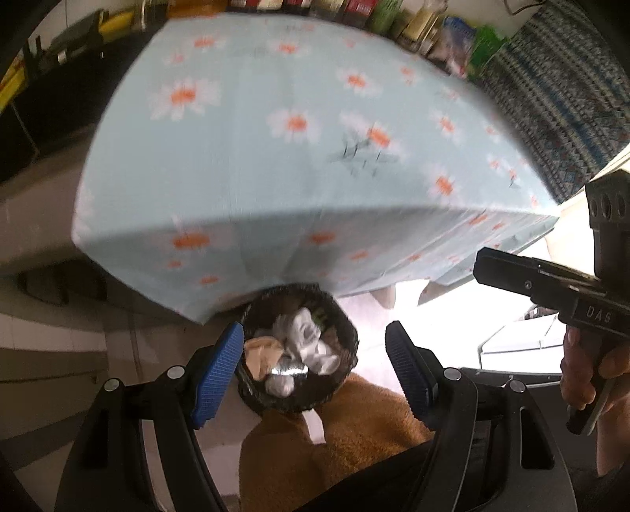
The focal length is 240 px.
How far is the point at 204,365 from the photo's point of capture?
0.263ft

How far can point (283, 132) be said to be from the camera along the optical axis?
0.523ft

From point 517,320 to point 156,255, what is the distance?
223.5cm

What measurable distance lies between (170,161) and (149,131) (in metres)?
0.04

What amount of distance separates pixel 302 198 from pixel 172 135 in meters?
0.11

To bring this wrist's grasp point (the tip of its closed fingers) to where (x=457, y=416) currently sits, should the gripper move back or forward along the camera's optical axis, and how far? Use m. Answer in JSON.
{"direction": "back", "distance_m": 0.078}

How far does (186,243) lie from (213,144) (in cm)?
7.0

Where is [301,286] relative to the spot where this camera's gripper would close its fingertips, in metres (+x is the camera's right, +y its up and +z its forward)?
(-0.027, -0.009, 0.331)

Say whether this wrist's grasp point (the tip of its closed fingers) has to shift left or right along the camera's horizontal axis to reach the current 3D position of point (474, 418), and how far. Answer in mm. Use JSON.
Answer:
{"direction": "right", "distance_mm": 48}

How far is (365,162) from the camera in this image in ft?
0.57

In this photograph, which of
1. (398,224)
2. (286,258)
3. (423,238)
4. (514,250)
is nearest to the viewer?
(398,224)

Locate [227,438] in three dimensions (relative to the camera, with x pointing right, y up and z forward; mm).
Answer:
(-348, -692, 730)

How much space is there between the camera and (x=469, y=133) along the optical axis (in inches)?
10.80

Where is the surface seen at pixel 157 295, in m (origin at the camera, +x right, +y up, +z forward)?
(-0.183, -0.037, 0.238)

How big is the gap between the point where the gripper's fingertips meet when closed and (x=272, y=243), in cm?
8.9

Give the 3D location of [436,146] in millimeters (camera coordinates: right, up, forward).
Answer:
(132, 127, 220)

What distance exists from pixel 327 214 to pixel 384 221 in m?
0.06

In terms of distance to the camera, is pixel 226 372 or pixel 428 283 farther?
pixel 428 283

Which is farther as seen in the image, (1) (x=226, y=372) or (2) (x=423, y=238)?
(2) (x=423, y=238)

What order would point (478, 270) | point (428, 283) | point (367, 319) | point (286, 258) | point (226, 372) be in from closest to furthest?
point (226, 372), point (478, 270), point (286, 258), point (428, 283), point (367, 319)

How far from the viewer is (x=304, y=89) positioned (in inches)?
7.27

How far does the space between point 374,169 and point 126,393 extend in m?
0.20

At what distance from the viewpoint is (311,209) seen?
14.9 cm

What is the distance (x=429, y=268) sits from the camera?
1.762 feet

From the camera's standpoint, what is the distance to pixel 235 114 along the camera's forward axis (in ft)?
0.50

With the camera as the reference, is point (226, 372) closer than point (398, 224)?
Yes

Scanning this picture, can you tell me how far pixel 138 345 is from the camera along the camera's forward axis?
732 mm
